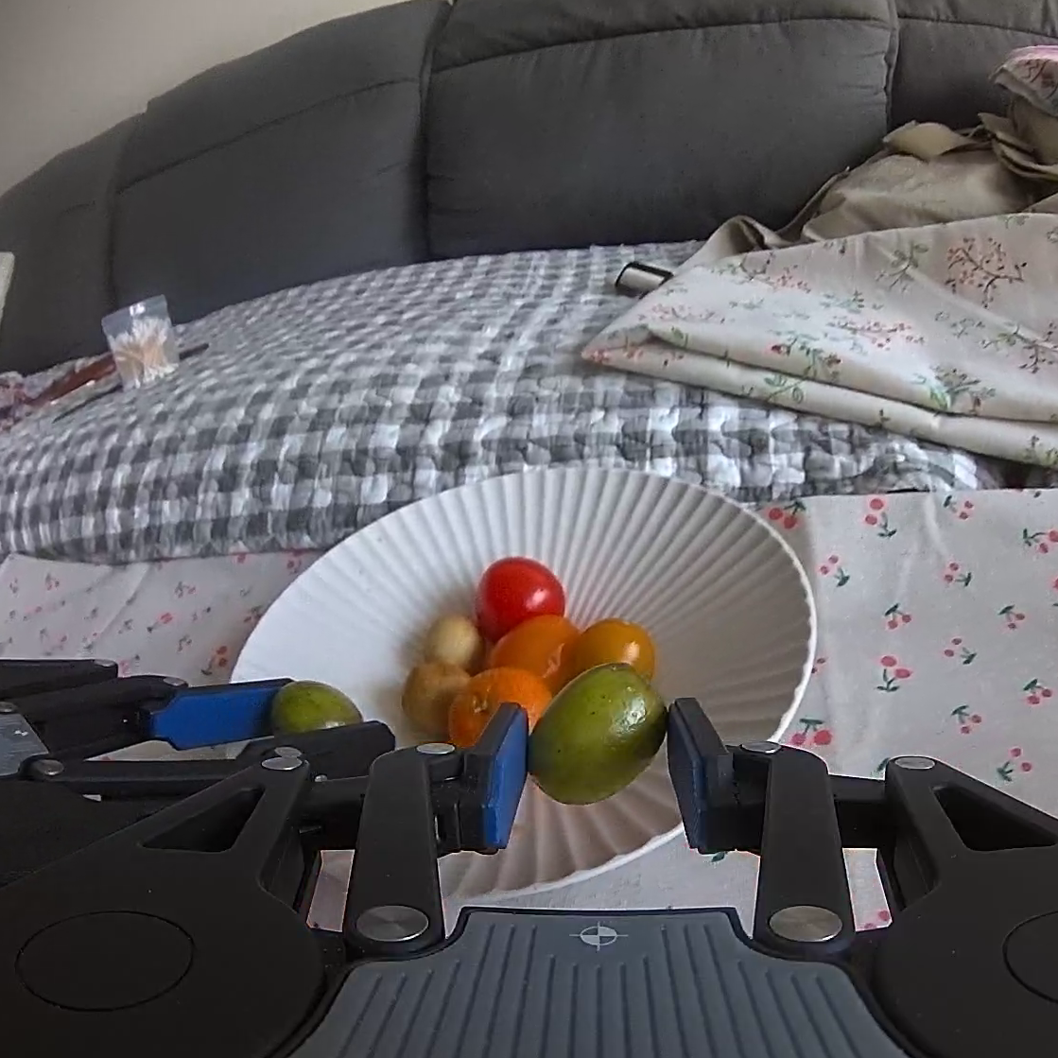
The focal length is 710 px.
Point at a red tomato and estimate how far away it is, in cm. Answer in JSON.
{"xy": [517, 592], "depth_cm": 27.6}
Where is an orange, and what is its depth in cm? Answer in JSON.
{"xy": [533, 647], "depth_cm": 25.4}
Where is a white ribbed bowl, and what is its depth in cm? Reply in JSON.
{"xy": [659, 553], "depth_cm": 29.6}
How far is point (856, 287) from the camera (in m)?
0.453
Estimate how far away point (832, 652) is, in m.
0.266
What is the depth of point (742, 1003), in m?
0.047
